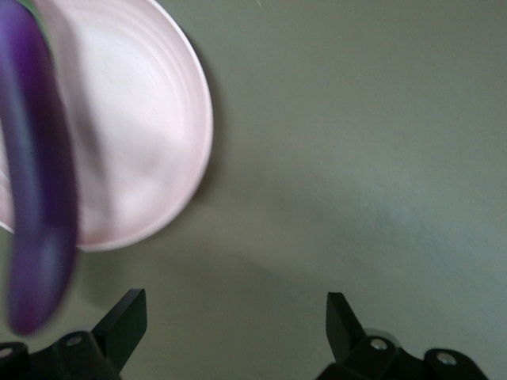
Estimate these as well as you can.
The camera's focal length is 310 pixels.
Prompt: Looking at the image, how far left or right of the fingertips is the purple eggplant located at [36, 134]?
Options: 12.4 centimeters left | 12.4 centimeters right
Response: 12.4 centimeters left

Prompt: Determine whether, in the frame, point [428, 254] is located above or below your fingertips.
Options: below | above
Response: above

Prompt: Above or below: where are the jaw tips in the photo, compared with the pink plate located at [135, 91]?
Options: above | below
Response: below

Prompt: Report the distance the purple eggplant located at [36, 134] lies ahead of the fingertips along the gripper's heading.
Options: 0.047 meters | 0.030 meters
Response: 0.030 meters

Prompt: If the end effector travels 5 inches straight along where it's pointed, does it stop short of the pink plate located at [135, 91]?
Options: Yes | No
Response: No

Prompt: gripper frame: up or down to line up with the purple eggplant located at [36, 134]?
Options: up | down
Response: up

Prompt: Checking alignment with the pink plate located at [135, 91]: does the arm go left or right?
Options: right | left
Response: left

